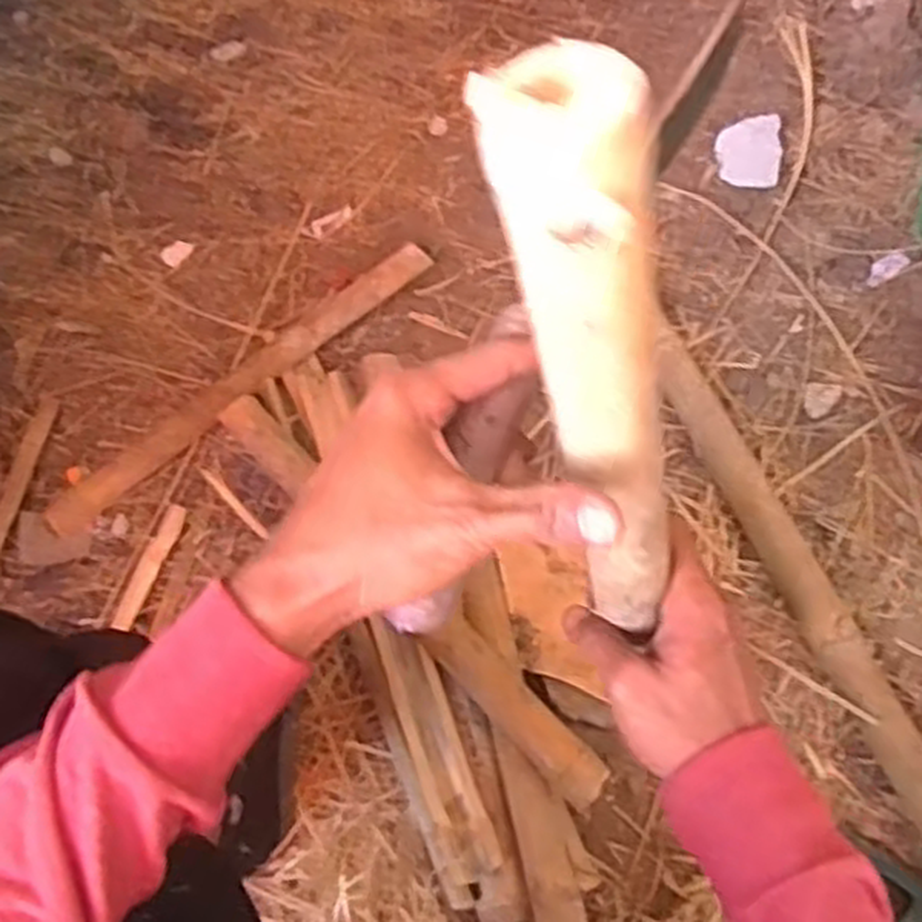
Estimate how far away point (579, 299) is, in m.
0.309
